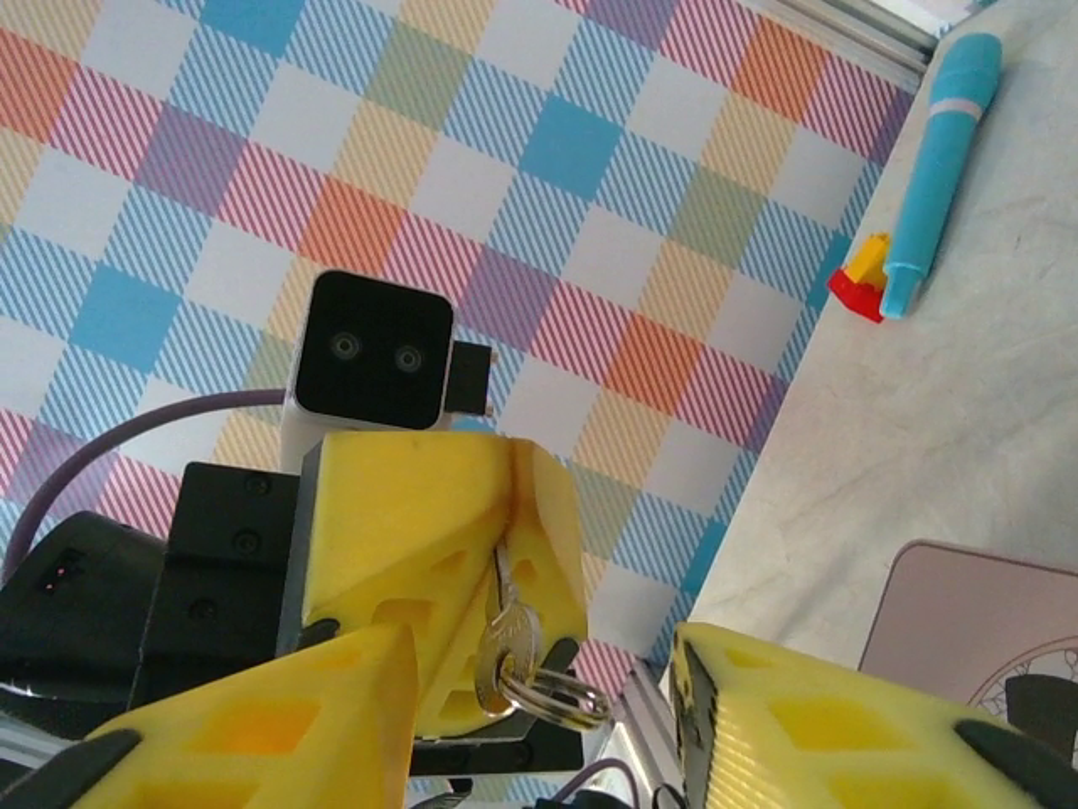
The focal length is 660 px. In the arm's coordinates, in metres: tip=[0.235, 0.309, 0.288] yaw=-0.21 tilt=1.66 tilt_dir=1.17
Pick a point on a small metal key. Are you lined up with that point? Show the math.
Small metal key: at (511, 644)
Going straight down, the gripper lands at: (541, 656)
Offset right in the image ≈ 0.001 m
Offset up in the image ≈ -0.001 m
Image right, in the arm's axes = (cos(yaw), sin(yaw)) = (cos(-0.21), sin(-0.21)) = (0.978, -0.208)
Image up, in the arm's axes = (-sin(yaw), cos(yaw)) = (0.208, 0.978)
Move = offset right × image right + offset up × image up = 0.001 × (0.978, -0.208) + (-0.001) × (0.208, 0.978) = (0.001, -0.001) m
Goal = tip + move = (0.235, 0.309) + (0.001, -0.001) = (0.236, 0.308) m
Distance to move = √(0.001² + (-0.001)²) = 0.001 m
Lined up (within 0.02 m)? 0.001 < 0.02, so yes
